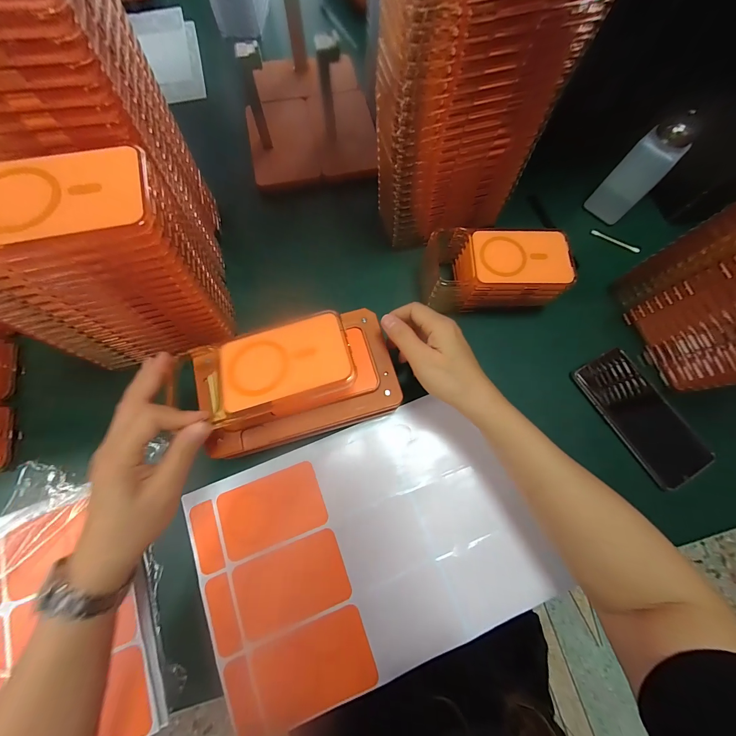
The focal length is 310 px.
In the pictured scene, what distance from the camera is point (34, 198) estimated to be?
0.21 meters

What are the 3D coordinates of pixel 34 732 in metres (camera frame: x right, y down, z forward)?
(-0.210, 0.230, 0.195)

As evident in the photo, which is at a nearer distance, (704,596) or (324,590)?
(704,596)

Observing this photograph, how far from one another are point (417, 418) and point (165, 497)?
0.26 metres

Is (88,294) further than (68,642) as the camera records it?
Yes

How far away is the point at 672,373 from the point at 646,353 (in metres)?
0.04

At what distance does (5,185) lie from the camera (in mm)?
208

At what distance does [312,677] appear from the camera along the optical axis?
295mm

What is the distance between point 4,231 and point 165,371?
12.9 centimetres

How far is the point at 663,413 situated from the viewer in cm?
39.3

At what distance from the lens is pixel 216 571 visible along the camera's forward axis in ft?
1.05

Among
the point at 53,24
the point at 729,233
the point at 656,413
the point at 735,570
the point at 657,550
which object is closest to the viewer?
the point at 53,24

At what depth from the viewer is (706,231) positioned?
30.9 cm

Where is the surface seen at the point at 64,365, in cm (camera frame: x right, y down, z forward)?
(-41.2, -0.3, 42.1)

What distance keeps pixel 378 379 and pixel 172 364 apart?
191 millimetres

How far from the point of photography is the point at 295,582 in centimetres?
31.6

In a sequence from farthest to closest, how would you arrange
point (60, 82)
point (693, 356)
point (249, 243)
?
point (249, 243) > point (693, 356) > point (60, 82)

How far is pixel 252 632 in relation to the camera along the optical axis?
0.30 m

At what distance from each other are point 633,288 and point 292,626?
55.3cm

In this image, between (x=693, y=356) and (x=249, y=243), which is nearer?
(x=693, y=356)

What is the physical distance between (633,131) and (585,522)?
1.879 feet

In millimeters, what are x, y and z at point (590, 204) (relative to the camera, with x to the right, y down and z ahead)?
(331, -244, 462)

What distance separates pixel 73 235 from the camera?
0.21 meters
